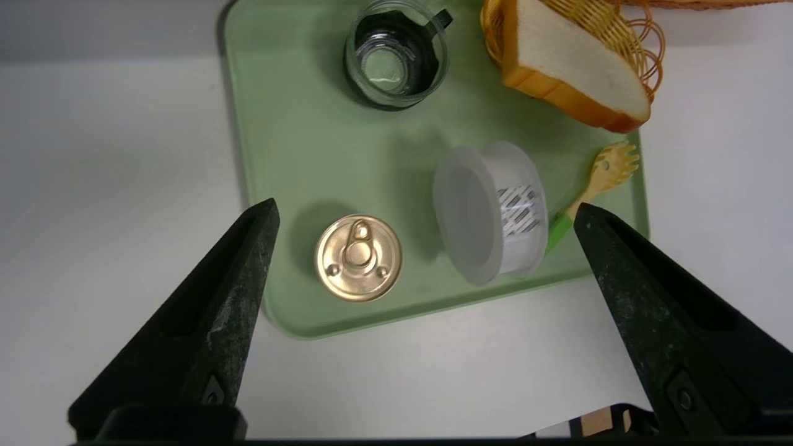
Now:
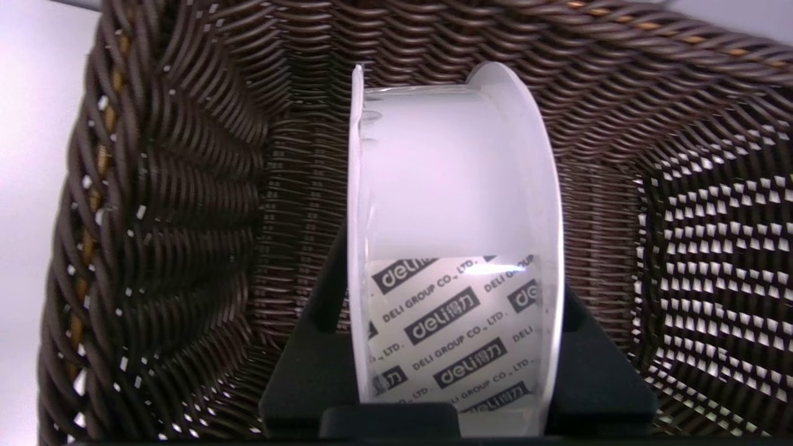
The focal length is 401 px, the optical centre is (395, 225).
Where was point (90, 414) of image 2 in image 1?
out of view
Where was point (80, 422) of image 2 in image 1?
out of view
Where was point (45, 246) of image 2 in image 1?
out of view
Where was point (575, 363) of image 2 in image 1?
on the gripper
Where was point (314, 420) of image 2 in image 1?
on the gripper
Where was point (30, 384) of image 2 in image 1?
out of view
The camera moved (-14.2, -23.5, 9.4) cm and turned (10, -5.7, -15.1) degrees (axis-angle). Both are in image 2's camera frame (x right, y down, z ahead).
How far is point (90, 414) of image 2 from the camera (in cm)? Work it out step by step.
In image 1: out of view, so can't triangulate
Estimated depth ≈ 10.9 cm
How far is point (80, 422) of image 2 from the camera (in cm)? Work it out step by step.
In image 1: out of view, so can't triangulate
Estimated depth ≈ 11.0 cm
